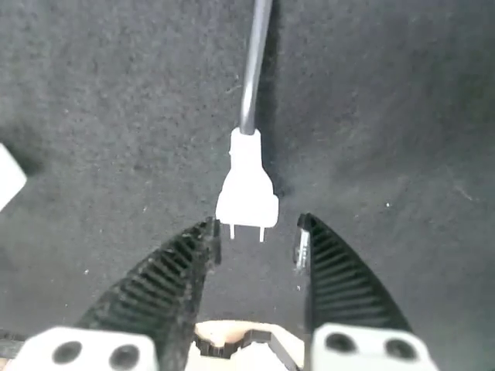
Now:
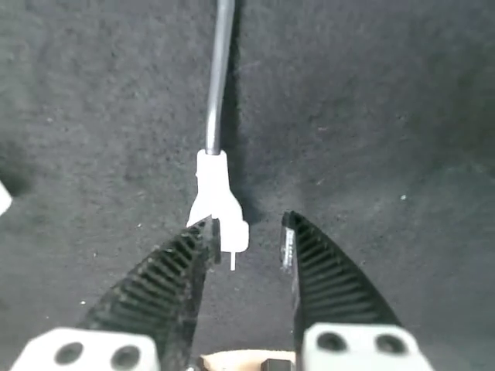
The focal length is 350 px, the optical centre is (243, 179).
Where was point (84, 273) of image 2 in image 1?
[91, 246]
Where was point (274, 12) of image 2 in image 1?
[287, 33]
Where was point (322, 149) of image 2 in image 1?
[319, 157]
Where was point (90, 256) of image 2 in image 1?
[97, 232]
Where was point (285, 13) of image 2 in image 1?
[296, 35]
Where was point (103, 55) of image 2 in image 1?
[121, 57]
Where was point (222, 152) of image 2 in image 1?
moved
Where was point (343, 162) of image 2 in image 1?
[337, 170]
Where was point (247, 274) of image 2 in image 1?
[240, 258]
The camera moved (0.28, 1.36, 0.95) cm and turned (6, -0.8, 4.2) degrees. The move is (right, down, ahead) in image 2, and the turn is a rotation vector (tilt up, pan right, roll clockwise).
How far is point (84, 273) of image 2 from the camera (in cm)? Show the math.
In image 1: (91, 246)
Lens distortion: small
Corrected for the turn = (91, 246) rotated by (-6, 0.8, -4.2) degrees = (99, 296)
Parallax in y = 296 − 273 = 23 px
Pixels from centre = 296 − 179 = 117 px
Depth = (focal length × move down − pixels from centre × move ahead) ÷ parallax = (350 × 1.36 − 117 × 0.95) ÷ 23 = (476 − 111.15) ÷ 23 = 364.85 ÷ 23 = 15.9 cm
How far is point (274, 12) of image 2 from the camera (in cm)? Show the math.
In image 1: (287, 33)
Lens distortion: small
Corrected for the turn = (287, 33) rotated by (-6, 0.8, -4.2) degrees = (281, 71)
Parallax in y = 71 − 12 = 59 px
Pixels from centre = 71 − 179 = -108 px
Depth = (focal length × move down − pixels from centre × move ahead) ÷ parallax = (350 × 1.36 − (-108) × 0.95) ÷ 59 = (476 − (-102.6)) ÷ 59 = 578.6 ÷ 59 = 9.8 cm
